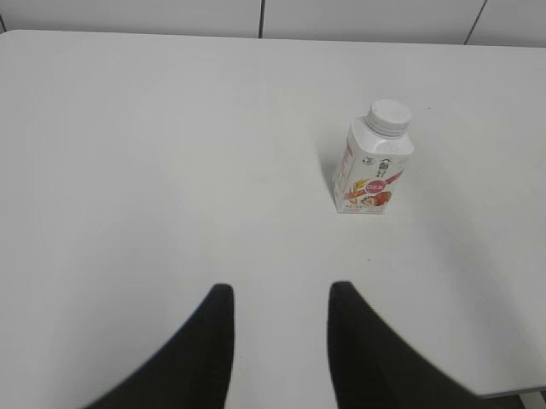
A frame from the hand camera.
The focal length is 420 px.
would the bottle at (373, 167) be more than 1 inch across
yes
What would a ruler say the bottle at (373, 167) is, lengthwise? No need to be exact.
11 centimetres
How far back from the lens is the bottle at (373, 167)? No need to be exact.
35 centimetres
